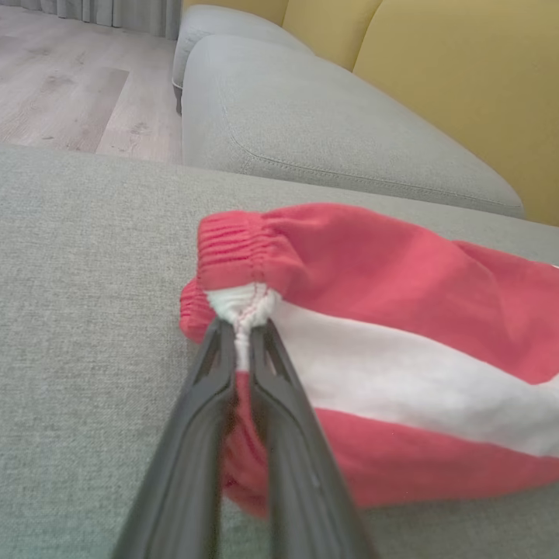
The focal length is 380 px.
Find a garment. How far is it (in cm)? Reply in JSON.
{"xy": [493, 379], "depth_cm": 11.3}
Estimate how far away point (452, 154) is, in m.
0.670
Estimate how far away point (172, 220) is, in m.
0.247
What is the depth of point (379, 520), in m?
0.132
